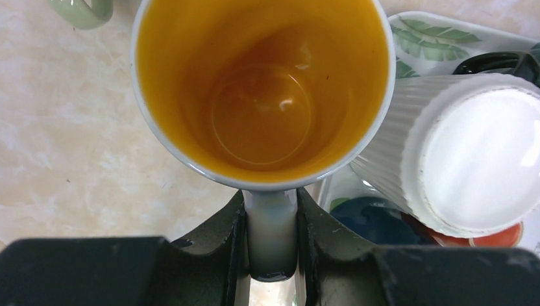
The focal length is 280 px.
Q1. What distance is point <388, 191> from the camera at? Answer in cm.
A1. 16.1 cm or so.

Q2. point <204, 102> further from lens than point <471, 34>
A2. No.

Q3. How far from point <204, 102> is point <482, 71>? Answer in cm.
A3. That's roughly 18.6 cm.

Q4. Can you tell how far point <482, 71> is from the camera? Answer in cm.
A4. 18.8 cm from the camera.

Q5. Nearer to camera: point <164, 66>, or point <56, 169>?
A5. Point <164, 66>.

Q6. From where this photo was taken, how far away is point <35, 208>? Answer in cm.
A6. Roughly 22.5 cm from the viewpoint.

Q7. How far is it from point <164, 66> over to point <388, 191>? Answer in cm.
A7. It comes to 13.4 cm.

